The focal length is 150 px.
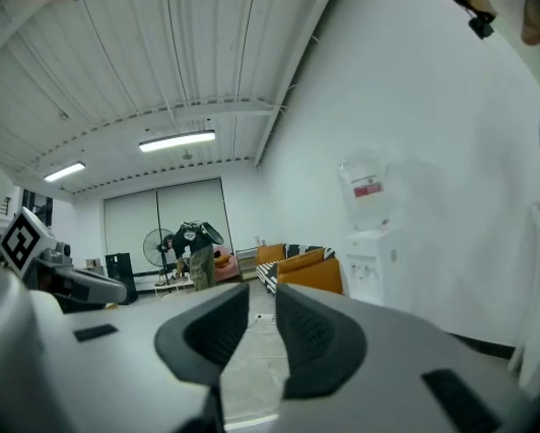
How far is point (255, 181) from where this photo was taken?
3819 mm

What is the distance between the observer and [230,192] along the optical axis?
3.661 meters

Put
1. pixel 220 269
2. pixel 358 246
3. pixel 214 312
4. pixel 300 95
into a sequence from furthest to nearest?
pixel 220 269
pixel 300 95
pixel 358 246
pixel 214 312

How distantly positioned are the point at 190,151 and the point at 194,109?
1322 millimetres

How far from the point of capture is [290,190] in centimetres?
246.1

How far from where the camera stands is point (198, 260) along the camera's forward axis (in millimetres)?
2131

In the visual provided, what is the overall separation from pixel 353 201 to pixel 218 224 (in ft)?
10.807

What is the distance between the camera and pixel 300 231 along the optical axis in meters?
2.372

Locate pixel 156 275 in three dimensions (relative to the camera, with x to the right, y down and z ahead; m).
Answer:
(-2.732, 1.488, 3.083)

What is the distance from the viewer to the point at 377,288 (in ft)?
2.443

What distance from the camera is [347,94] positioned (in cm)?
99.1

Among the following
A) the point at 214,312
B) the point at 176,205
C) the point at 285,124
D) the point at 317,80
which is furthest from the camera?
the point at 176,205

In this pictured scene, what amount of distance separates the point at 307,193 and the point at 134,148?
10.662 ft

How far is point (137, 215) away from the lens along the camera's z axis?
10.416 ft

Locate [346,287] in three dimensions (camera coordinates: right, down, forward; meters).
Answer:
(0.834, 0.767, 1.514)

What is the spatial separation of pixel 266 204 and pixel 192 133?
231.5cm

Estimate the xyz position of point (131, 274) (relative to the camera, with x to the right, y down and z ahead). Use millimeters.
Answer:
(-3006, 1329, 2530)

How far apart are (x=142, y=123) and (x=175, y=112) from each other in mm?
526

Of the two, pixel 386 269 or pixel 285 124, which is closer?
pixel 386 269

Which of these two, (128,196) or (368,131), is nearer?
(368,131)

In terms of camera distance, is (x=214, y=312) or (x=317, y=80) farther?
(x=317, y=80)

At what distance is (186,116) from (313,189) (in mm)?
2010

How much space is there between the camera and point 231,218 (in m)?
3.562
